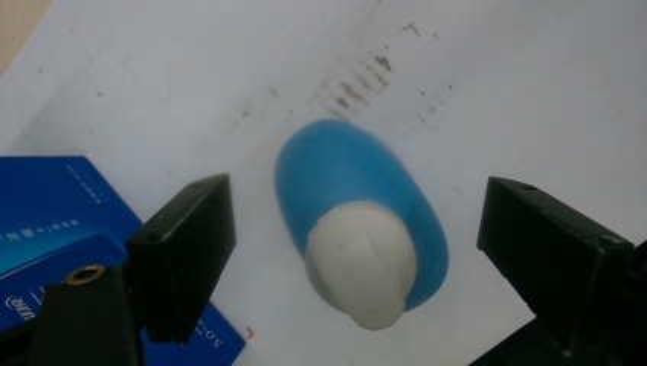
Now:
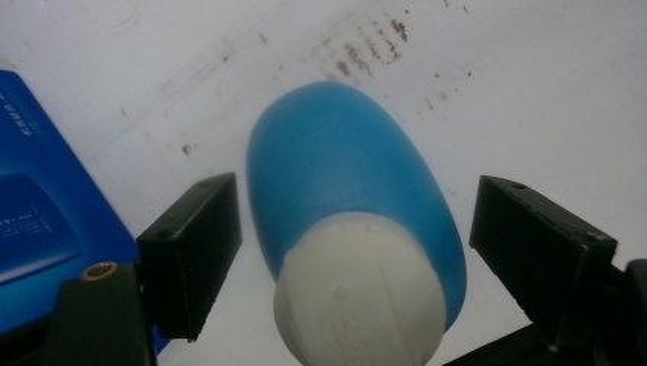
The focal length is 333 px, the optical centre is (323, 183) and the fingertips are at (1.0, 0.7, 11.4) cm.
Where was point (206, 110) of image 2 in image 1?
[236, 157]
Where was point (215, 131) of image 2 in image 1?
[246, 172]
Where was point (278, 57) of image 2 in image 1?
[287, 104]
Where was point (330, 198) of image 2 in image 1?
[334, 195]
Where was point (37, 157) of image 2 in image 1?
[108, 220]
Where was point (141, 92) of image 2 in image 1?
[181, 153]
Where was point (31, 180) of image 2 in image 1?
[107, 238]
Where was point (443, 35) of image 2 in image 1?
[421, 60]
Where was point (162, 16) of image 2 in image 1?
[190, 89]
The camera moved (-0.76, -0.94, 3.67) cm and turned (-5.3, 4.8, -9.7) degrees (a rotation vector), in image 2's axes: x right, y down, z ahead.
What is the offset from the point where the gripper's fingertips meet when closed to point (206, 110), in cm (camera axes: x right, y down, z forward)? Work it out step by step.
In image 1: (236, 157)
Lens distortion: small
Without the rotation = (236, 157) rotated by (5.3, -4.8, 9.7) degrees = (213, 107)
Shift in x = 213 - 206 = 7 px, too small to triangulate
Estimated depth ~ 24.9 cm
Right of the camera = (x - centre x) * depth / focal length = (206 - 323) * 24.9 / 333 = -8.7 cm
Down from the camera = (y - centre y) * depth / focal length = (110 - 183) * 24.9 / 333 = -5.5 cm
Offset = (right, down, depth) - fingertips = (-8.7, -5.5, 24.9) - (1.0, 0.7, 11.4) = (-9.7, -6.2, 13.5) cm
Would closing now pinch that exact spot? no
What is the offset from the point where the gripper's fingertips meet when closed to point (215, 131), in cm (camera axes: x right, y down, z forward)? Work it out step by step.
In image 1: (246, 172)
Lens distortion: small
Without the rotation = (246, 172) rotated by (5.3, -4.8, 9.7) degrees = (221, 125)
Shift in x = 221 - 215 = 6 px, too small to triangulate
Estimated depth ~ 25.2 cm
Right of the camera = (x - centre x) * depth / focal length = (215 - 323) * 25.2 / 333 = -8.2 cm
Down from the camera = (y - centre y) * depth / focal length = (131 - 183) * 25.2 / 333 = -3.9 cm
Offset = (right, down, depth) - fingertips = (-8.2, -3.9, 25.2) - (1.0, 0.7, 11.4) = (-9.2, -4.6, 13.8) cm
Would closing now pinch that exact spot? no
